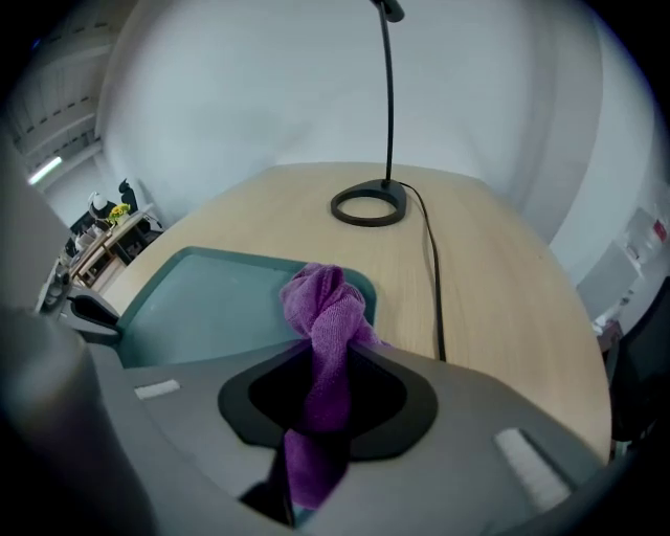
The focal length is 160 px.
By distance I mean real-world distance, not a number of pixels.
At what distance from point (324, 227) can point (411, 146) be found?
0.56m

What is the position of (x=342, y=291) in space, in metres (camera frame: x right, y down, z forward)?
(0.006, 0.019, 0.107)

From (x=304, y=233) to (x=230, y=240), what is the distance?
125 millimetres

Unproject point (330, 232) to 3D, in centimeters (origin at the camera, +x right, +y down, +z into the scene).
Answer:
(-0.4, -4.0, 20.7)

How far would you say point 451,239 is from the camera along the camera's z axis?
17.7 centimetres

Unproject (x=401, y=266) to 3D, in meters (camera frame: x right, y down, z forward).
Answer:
(0.071, 0.003, 0.158)

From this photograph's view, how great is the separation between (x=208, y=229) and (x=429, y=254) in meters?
0.38

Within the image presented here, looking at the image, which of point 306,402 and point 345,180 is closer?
point 306,402

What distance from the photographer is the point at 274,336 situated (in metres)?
0.12

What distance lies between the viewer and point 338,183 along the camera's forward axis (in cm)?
33.6

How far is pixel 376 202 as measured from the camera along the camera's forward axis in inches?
10.04

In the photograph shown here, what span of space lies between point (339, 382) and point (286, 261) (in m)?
0.12

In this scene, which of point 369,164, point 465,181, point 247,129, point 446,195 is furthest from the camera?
point 247,129

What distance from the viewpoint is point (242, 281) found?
16.6cm

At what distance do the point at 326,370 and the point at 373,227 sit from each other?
17.6 cm

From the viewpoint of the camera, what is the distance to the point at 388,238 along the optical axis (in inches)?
7.44

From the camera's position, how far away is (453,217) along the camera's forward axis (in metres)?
0.21

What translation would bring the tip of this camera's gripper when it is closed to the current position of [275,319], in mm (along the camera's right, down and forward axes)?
(-45, -2, 26)

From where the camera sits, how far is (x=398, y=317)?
0.12 m

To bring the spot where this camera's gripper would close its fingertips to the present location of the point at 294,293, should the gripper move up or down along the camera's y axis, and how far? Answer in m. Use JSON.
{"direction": "up", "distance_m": 0.031}

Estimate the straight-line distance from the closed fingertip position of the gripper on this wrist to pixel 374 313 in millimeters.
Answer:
46

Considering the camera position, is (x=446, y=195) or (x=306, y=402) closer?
(x=306, y=402)

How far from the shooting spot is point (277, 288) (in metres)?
0.16

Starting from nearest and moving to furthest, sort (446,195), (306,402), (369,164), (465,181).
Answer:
(306,402), (446,195), (465,181), (369,164)

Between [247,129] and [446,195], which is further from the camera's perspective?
[247,129]

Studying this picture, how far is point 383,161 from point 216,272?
2.215ft

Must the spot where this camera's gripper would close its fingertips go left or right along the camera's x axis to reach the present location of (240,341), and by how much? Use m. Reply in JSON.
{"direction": "left", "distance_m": 0.074}
